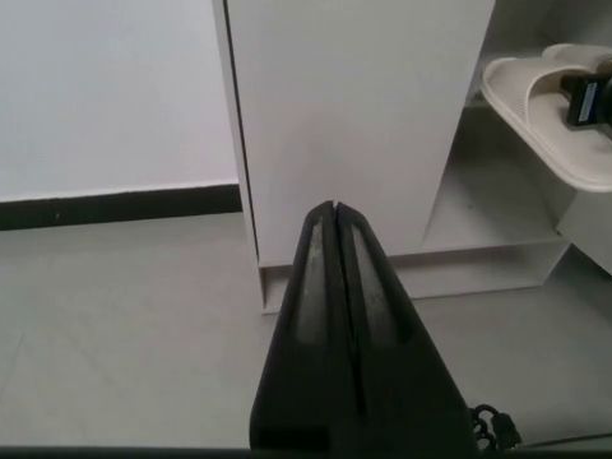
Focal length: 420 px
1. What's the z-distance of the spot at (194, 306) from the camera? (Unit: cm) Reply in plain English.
The depth at the spot at (194, 306) is 63.1 centimetres.
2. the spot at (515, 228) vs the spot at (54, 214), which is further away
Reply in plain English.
Depth comparison of the spot at (515, 228) and the spot at (54, 214): the farther is the spot at (54, 214).
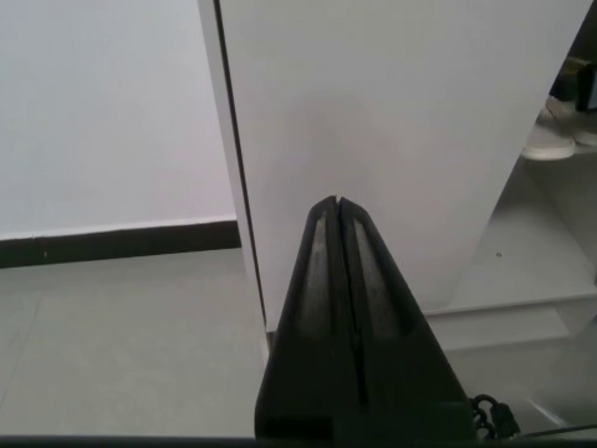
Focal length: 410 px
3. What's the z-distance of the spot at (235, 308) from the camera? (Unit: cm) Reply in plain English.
The depth at the spot at (235, 308) is 60.0 centimetres.
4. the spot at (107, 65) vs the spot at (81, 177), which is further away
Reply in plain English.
Depth comparison of the spot at (107, 65) and the spot at (81, 177): the farther is the spot at (81, 177).
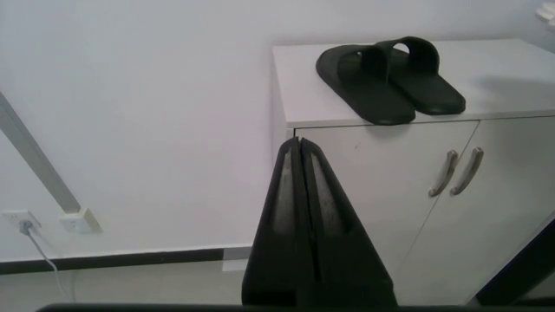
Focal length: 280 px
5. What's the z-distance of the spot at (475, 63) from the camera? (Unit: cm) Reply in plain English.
The depth at the spot at (475, 63) is 44.0 centimetres.
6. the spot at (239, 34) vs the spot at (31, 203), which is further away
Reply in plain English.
Depth comparison of the spot at (239, 34) and the spot at (31, 203): the farther is the spot at (31, 203).
